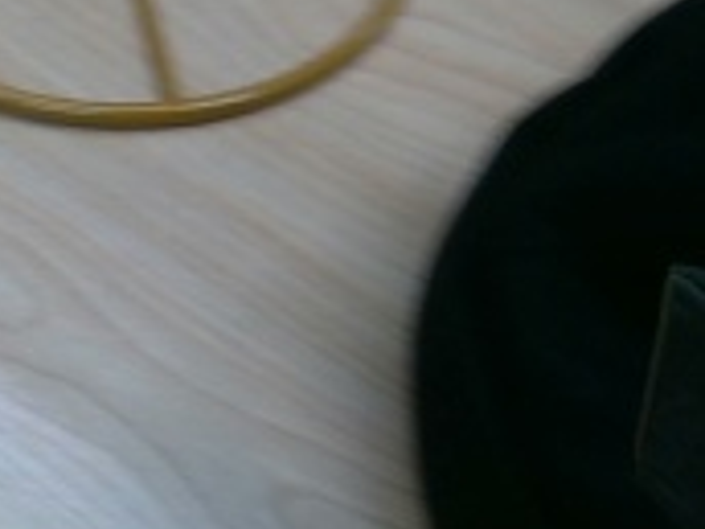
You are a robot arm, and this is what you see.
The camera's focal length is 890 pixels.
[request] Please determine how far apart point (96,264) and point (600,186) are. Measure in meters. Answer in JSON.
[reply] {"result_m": 0.090}
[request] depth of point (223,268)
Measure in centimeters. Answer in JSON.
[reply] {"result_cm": 17.3}
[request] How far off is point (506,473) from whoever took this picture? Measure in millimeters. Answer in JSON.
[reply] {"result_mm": 137}
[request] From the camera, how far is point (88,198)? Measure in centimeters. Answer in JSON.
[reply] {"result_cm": 17.3}
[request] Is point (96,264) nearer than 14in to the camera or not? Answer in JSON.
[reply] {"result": true}
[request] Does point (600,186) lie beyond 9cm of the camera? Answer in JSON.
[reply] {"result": true}
